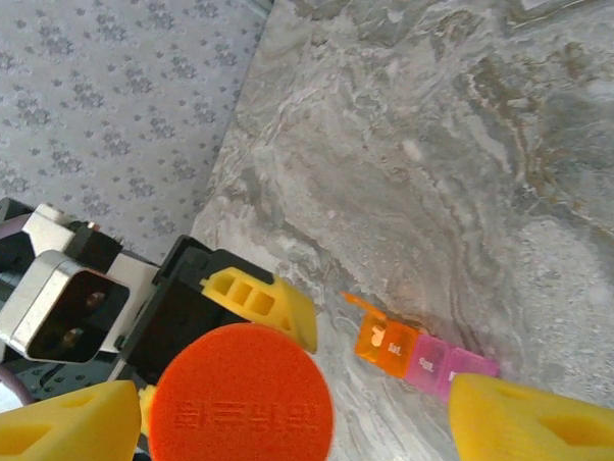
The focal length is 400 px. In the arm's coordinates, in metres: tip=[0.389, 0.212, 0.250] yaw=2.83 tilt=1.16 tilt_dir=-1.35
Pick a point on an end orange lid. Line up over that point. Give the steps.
End orange lid: at (241, 413)
Spot straight below the gripper: (596, 419)
Offset right in the image ≈ -0.019 m
Offset up in the image ≈ -0.003 m
Image right, in the arm's axes = (cos(yaw), sin(yaw)) = (cos(2.83), sin(2.83)) = (-0.952, 0.307)
Image up, in the arm's axes = (-sin(yaw), cos(yaw)) = (-0.307, -0.952)
Move = offset right × image right + offset up × image up = -0.019 × (-0.952, 0.307) + (-0.003) × (-0.307, -0.952) = (0.019, -0.003) m
Target = tip + move = (0.389, 0.212) + (0.019, -0.003) = (0.408, 0.209) m
Length of the move = √(0.019² + (-0.003)²) = 0.019 m
Lined up already (within 0.02 m)? 0.019 < 0.02, so yes
